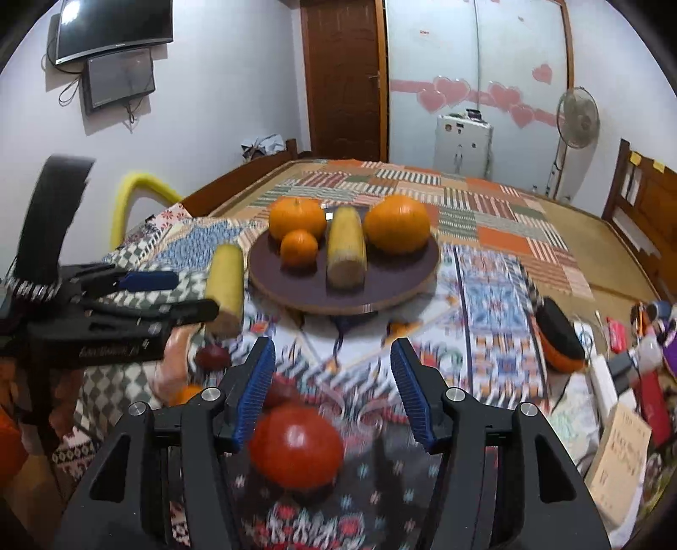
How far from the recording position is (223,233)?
35.9 centimetres

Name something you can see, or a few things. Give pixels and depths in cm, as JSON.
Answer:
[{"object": "dark purple plate", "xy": [401, 275], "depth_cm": 23.6}, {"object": "red tomato", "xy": [296, 446], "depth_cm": 9.8}]

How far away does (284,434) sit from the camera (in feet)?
0.340

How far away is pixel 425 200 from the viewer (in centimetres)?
85.5

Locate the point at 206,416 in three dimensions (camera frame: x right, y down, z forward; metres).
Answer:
(-0.037, 0.040, 0.064)

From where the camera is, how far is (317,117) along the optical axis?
241.9 centimetres

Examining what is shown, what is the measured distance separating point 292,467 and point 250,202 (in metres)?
0.962

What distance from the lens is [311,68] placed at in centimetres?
205.5

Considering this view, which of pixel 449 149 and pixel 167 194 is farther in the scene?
pixel 449 149

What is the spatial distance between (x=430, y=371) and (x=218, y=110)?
196.5 cm

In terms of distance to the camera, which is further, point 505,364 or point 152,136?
point 152,136

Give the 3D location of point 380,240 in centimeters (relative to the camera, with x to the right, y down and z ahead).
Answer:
(4.8, -3.9, 24.7)

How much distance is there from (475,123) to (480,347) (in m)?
1.644

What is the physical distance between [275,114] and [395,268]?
242.3 cm

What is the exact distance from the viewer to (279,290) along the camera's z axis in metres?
0.224

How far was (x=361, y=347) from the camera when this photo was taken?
0.635 feet

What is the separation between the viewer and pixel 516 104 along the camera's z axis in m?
1.223

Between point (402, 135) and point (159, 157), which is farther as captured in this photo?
point (402, 135)
